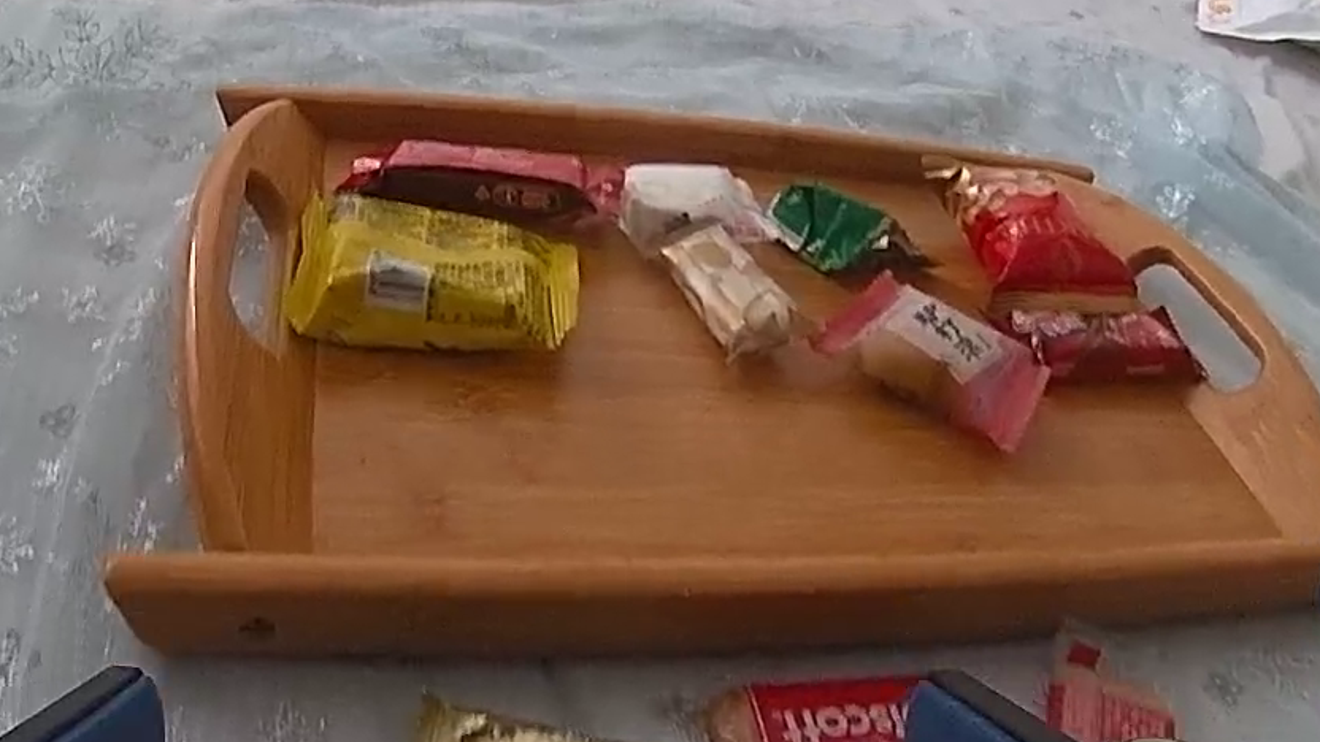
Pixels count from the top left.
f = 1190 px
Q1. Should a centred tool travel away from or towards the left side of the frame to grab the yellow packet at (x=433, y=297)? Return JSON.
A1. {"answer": "towards"}

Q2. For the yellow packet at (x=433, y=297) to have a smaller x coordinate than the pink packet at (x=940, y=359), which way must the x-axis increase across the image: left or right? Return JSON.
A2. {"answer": "right"}

